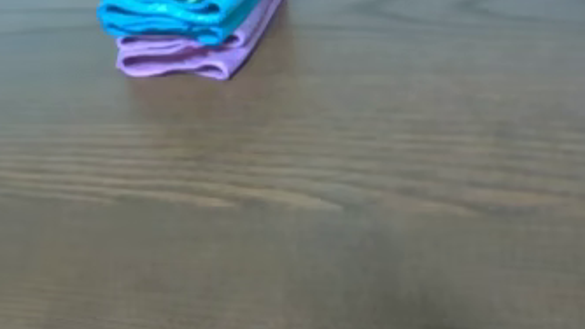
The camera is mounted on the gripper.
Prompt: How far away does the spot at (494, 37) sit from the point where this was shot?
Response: roughly 454 mm

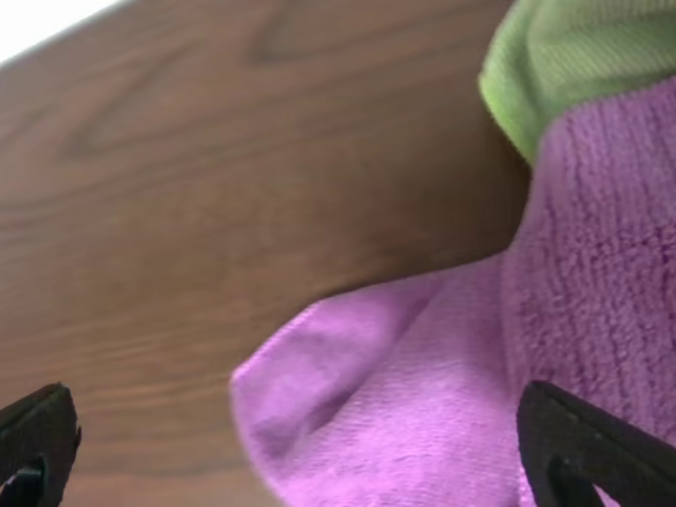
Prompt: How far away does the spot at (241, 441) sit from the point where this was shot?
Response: roughly 193 mm

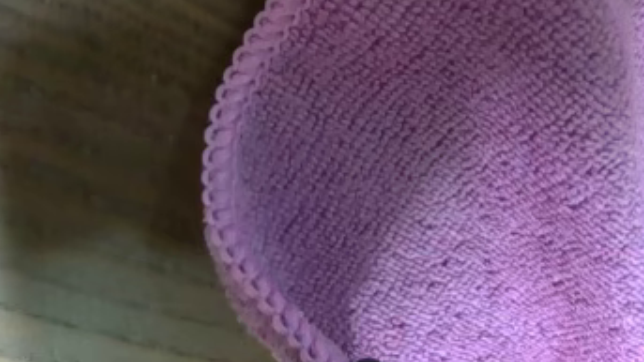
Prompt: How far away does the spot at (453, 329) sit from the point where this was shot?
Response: roughly 125 mm

